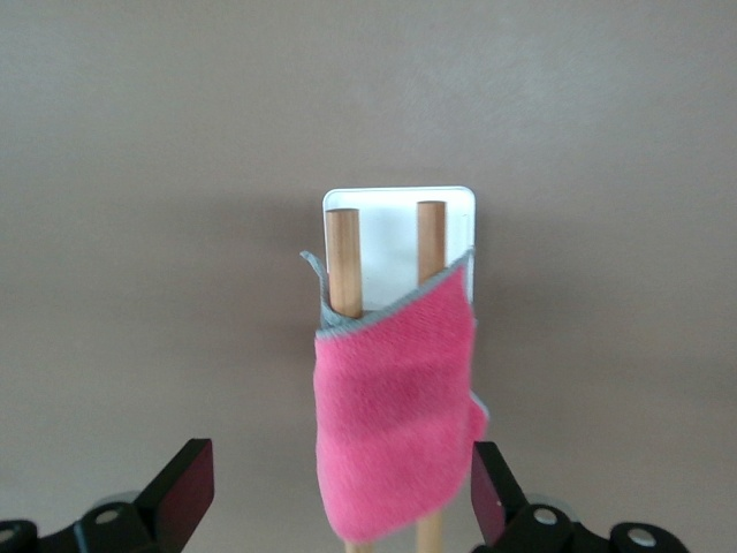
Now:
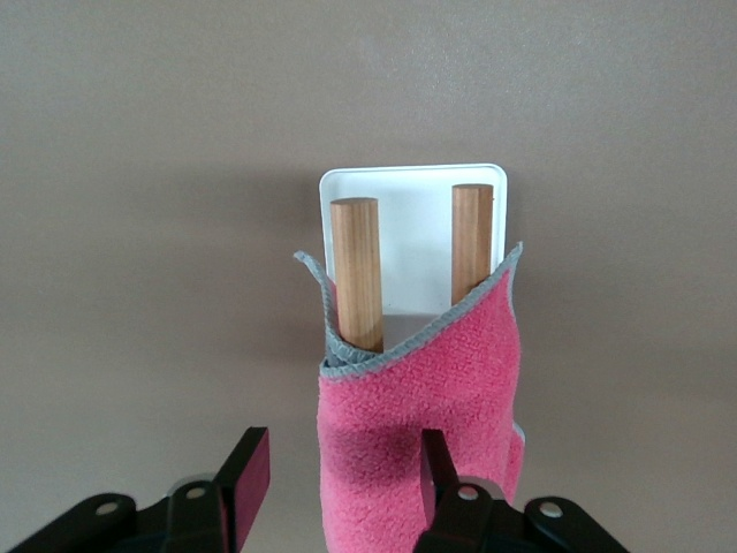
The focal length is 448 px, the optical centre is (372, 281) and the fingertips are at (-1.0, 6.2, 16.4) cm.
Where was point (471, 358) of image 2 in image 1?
[428, 329]
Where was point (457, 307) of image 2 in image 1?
[418, 289]
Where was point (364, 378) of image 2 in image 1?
[346, 336]
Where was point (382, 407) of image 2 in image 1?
[360, 359]
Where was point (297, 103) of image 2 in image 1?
[307, 136]
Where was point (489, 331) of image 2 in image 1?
[444, 310]
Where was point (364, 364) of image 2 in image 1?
[347, 326]
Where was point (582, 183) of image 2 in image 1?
[536, 203]
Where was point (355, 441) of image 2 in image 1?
[339, 384]
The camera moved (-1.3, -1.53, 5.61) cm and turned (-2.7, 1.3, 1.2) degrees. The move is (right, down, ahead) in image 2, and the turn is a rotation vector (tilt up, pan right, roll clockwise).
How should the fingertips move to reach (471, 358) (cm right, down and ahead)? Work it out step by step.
Same point in image 1: (428, 329)
Lens distortion: small
Corrected for the turn = (428, 329) rotated by (2.7, -1.3, -1.2) degrees = (418, 307)
Shift in x = 418 - 471 = -53 px
Pixels from centre = 418 - 372 = 46 px
Depth = (focal length * move right - pixels from centre * move ahead) / shift = (448 * (-1.3) - 46 * 5.61) / (-53) = (-582.4 - 258.06) / (-53) = -840.46 / (-53) = 15.9 cm
Right of the camera = (x - centre x) * depth / focal length = (471 - 372) * 15.9 / 448 = 3.5 cm
Down from the camera = (y - centre y) * depth / focal length = (358 - 281) * 15.9 / 448 = 2.7 cm
From the fingertips = (right, down, depth) - fingertips = (3.5, 2.7, 15.9) - (-1.0, 6.2, 16.4) = (4.5, -3.5, -0.5) cm
Would closing now pinch that exact spot? no
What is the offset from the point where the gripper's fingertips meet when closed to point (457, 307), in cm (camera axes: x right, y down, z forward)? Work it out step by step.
Same point in image 1: (418, 289)
Lens distortion: small
Corrected for the turn = (418, 289) rotated by (2.7, -1.3, -1.2) degrees = (408, 267)
Shift in x = 408 - 457 = -49 px
Pixels from centre = 408 - 372 = 36 px
Depth = (focal length * move right - pixels from centre * move ahead) / shift = (448 * (-1.3) - 36 * 5.61) / (-49) = (-582.4 - 201.96) / (-49) = -784.36 / (-49) = 16.0 cm
Right of the camera = (x - centre x) * depth / focal length = (457 - 372) * 16.0 / 448 = 3.0 cm
Down from the camera = (y - centre y) * depth / focal length = (307 - 281) * 16.0 / 448 = 0.9 cm
From the fingertips = (right, down, depth) - fingertips = (3.0, 0.9, 16.0) - (-1.0, 6.2, 16.4) = (4.0, -5.3, -0.4) cm
Would closing now pinch that exact spot? no
